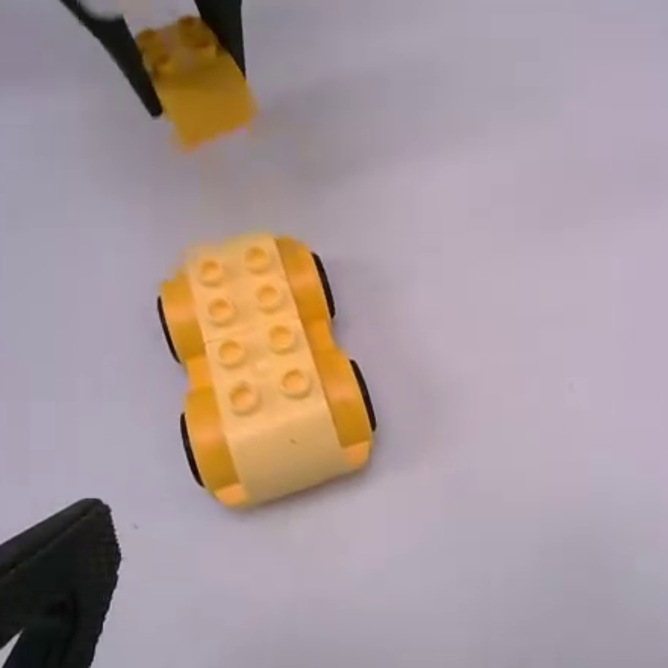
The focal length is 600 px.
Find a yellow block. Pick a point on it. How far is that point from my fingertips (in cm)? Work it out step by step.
Where the fingertips would meet: pixel (400, 529), depth ≈ 9.5 cm
Yellow block: pixel (200, 84), depth ≈ 21.5 cm
Ahead = object depth - fingertip depth = 21.5 - 9.5 = 12.0 cm
Right of the fingertips ≈ -7.2 cm
Down from the fingertips ≈ -11.8 cm
Straight-line distance = √(ahead² + right² + down²) = √(12.0² + (-7.2)² + (-11.8)²) = 18.3 cm
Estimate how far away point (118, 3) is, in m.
0.14
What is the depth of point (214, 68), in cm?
21.6
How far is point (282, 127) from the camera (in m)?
0.29
